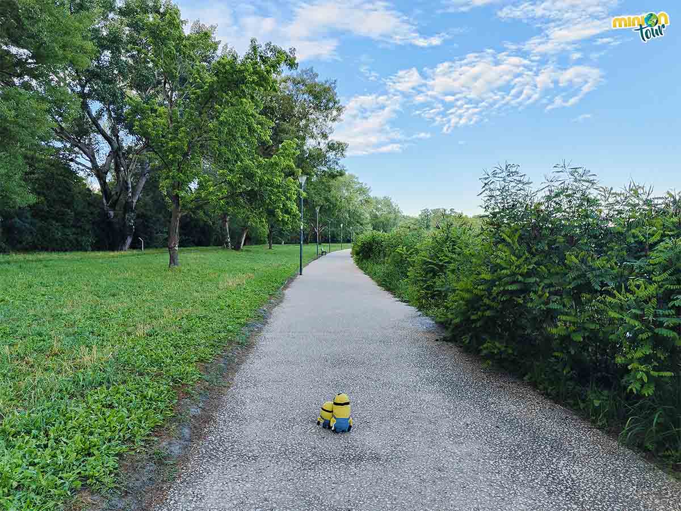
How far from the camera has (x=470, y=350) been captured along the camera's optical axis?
16.1 feet

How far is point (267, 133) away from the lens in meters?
14.2

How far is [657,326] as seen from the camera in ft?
8.27

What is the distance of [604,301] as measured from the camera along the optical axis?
2.96 m

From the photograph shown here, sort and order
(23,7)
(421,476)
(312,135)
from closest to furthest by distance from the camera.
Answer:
(421,476)
(23,7)
(312,135)

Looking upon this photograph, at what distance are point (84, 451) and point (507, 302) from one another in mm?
3814

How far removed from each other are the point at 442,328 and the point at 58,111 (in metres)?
20.2

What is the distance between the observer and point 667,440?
101 inches

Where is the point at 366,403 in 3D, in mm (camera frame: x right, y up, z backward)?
(233, -1339, -3379)

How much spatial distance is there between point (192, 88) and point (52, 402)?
1244cm

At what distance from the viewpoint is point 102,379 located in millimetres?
3504

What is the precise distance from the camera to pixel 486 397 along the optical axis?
11.6 feet

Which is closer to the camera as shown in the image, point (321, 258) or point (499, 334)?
point (499, 334)

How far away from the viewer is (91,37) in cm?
1731

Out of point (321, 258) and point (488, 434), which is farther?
point (321, 258)

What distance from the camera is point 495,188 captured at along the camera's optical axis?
4.21 meters

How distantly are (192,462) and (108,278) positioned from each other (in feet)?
32.2

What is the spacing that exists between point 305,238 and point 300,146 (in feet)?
140

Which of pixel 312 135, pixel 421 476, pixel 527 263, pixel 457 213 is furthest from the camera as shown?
pixel 312 135

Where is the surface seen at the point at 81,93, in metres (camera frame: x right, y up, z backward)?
(-13.93, 8.68, -20.14)

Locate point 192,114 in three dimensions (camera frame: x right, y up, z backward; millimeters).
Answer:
(-5000, 4750, -12664)

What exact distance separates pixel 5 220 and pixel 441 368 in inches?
1318

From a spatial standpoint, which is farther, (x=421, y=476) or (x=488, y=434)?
(x=488, y=434)
